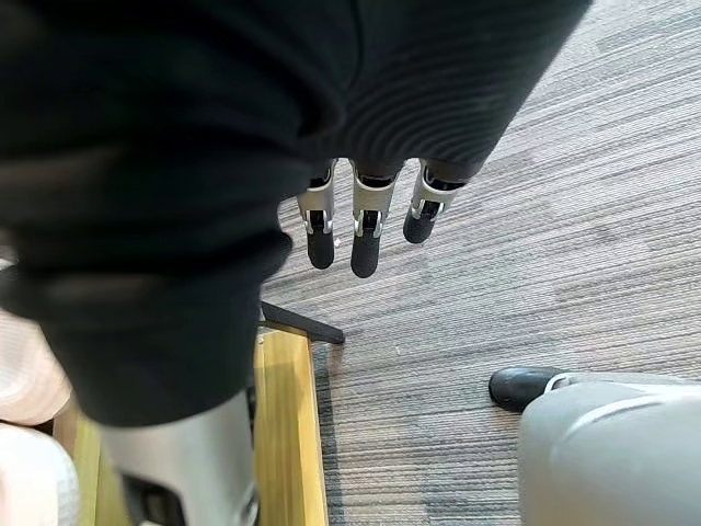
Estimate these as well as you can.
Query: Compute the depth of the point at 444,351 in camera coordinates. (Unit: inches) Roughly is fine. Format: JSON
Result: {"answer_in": 21}
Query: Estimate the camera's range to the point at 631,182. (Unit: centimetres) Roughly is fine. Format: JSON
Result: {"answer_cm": 48}
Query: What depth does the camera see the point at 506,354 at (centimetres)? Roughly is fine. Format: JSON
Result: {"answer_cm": 49}
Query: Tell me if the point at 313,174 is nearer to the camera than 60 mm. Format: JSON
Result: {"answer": false}
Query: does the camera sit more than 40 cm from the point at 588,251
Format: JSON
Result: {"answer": true}
